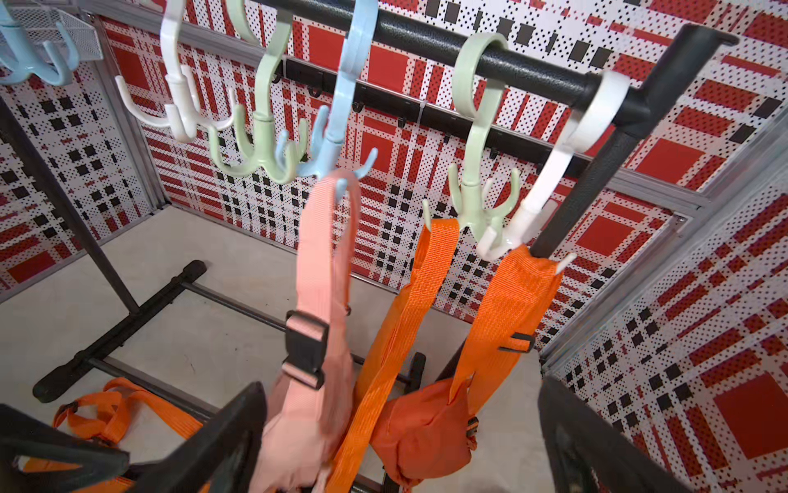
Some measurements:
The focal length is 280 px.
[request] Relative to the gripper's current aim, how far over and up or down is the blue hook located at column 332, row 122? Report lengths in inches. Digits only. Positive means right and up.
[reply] [-1.8, 2.8]
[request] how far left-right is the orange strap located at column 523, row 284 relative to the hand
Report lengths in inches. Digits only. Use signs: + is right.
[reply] 3.8
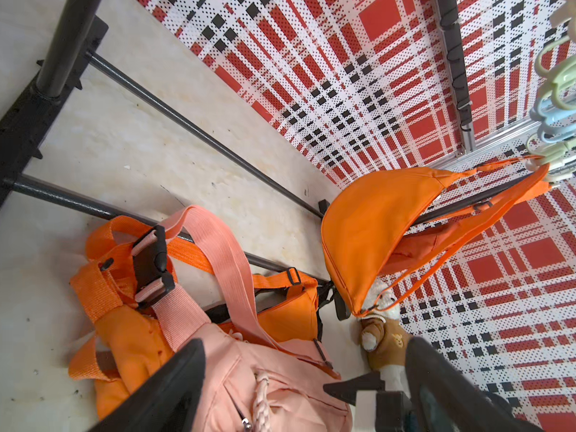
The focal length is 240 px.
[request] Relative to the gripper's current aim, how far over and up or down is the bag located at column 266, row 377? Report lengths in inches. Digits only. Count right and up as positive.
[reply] [-1.5, -6.4]
